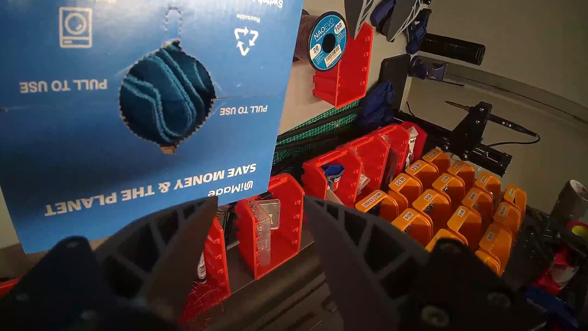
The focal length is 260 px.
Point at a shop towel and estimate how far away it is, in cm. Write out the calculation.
Position in the image: (167, 101)
Opposite edges: (130, 130), (200, 62)
Span in the image = sqrt((200 - 130)^2 + (130 - 62)^2) = 98 px
True span: about 5.5 cm
Depth = focal length * true span / span in the image = 260 * 5.5 / 98 = 14.6 cm
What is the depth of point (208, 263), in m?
0.402
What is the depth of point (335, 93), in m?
0.521
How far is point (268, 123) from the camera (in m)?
0.203
